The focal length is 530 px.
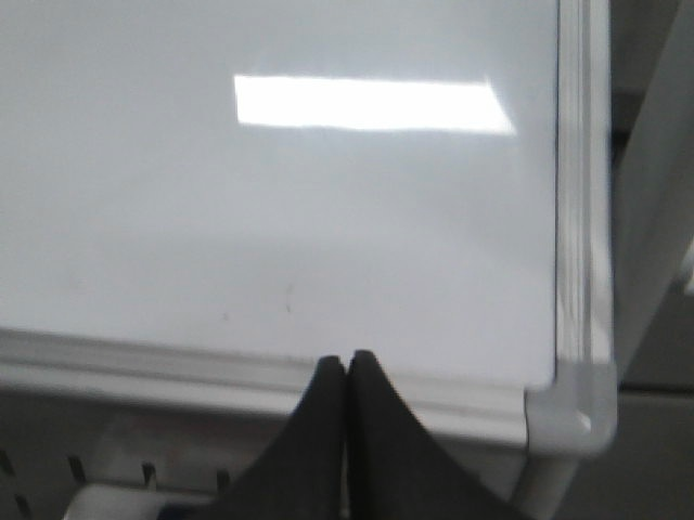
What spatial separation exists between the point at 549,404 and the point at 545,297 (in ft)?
0.13

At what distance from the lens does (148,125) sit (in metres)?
0.21

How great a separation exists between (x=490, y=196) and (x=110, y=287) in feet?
0.49

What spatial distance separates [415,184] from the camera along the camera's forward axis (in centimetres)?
20.8

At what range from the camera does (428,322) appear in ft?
0.66

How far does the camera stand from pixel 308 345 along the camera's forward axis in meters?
0.20

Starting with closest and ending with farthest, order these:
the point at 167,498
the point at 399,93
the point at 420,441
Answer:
the point at 420,441 → the point at 399,93 → the point at 167,498

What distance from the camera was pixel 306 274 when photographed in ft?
0.66

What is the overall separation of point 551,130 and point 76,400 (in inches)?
8.17

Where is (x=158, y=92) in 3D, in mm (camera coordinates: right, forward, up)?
(-75, 210, 61)

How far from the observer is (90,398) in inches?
7.57

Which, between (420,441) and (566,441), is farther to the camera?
(566,441)

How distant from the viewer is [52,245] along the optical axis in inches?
7.86

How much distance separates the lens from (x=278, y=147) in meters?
0.21

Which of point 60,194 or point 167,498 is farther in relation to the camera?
point 167,498

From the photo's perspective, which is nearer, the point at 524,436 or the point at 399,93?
the point at 524,436

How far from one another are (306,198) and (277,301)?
41 mm

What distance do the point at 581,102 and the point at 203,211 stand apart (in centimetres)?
15.1

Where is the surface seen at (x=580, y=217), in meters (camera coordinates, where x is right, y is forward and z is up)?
(0.087, 0.202, 0.012)

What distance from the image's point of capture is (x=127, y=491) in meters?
0.31

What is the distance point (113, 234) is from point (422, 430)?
0.520 feet

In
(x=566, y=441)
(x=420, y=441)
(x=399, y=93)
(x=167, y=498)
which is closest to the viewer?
(x=420, y=441)

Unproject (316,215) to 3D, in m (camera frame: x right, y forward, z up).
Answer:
(-0.014, 0.205, 0.013)
